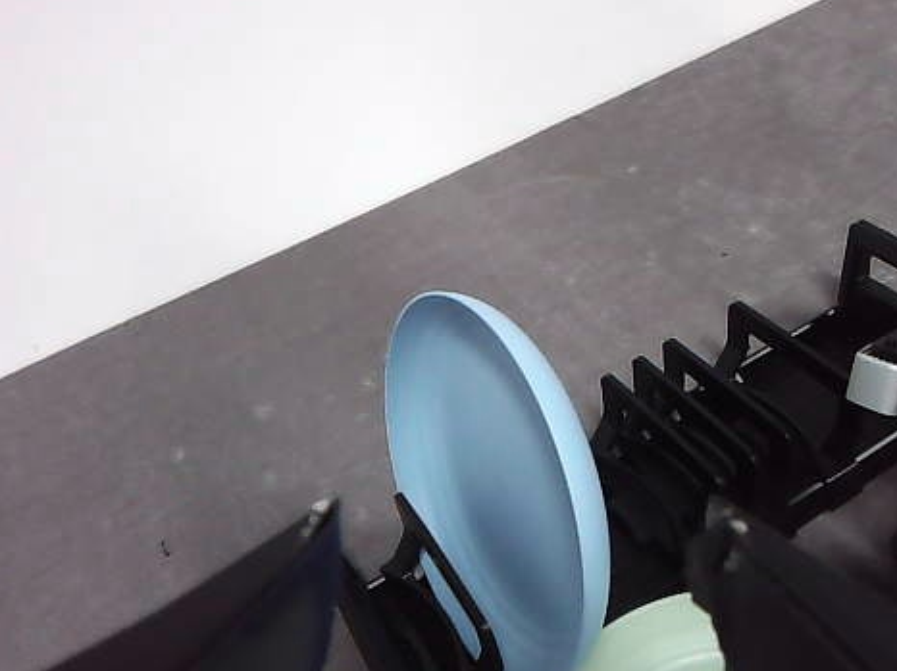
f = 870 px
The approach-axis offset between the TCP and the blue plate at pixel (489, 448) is thirty centimetres.
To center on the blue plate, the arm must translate left.
